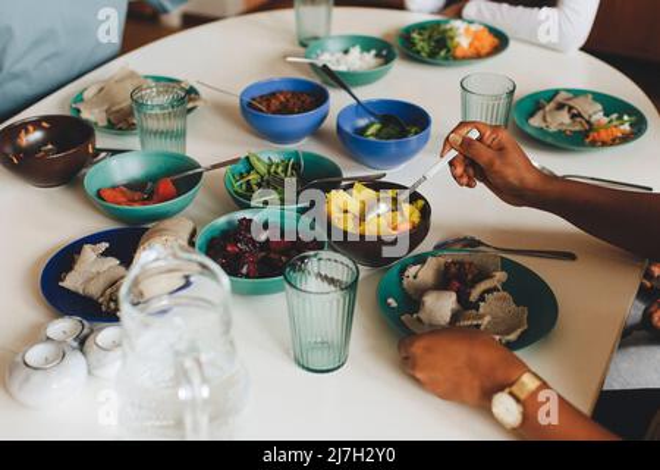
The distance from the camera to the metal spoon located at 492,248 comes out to 1.48 m.
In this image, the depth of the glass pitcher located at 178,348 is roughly 1.21 m.
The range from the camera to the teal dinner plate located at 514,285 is 1.41 m.
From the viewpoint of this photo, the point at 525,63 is 2.06 m away.
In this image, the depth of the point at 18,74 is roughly 1.90 m.
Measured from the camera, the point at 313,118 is 1.72 m away.
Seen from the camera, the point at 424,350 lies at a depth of 1.27 m.
